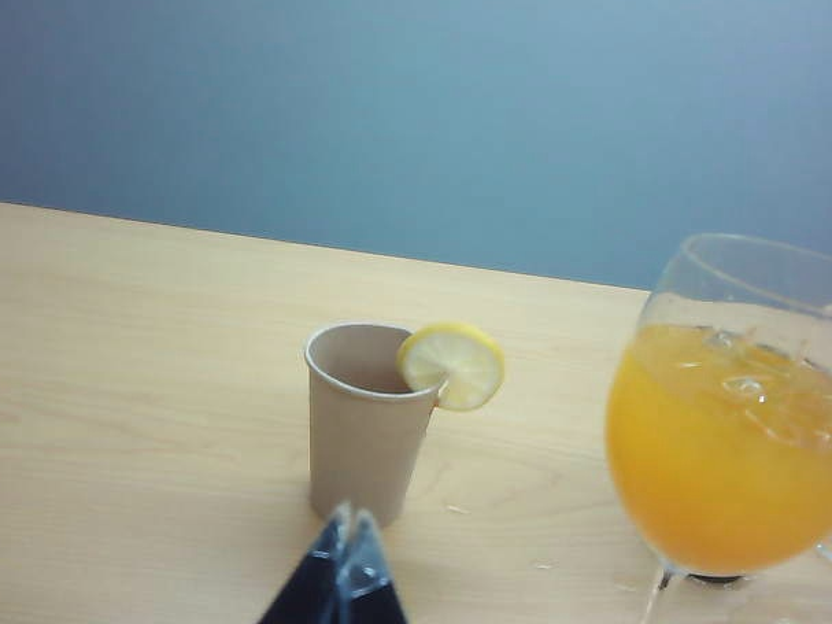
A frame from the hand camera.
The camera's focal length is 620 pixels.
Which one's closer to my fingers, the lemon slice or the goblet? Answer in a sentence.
It's the goblet.
